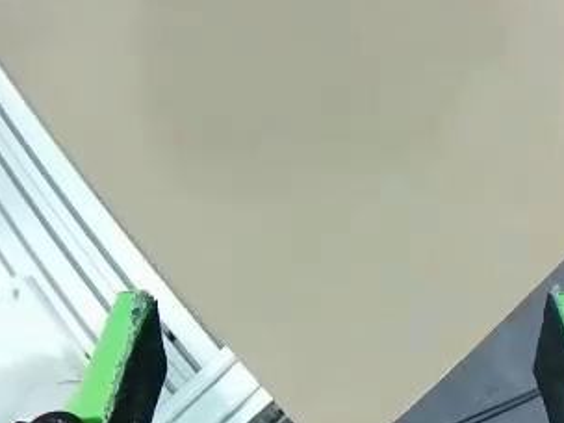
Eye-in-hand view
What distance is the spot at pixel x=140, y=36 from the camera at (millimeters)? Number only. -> 448
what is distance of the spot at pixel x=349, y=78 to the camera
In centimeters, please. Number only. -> 40.7
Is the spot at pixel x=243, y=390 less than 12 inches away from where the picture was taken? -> No
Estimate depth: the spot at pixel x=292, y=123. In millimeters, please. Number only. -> 413
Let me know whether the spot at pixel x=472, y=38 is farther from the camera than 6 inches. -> Yes
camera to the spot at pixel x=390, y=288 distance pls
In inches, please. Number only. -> 15.2
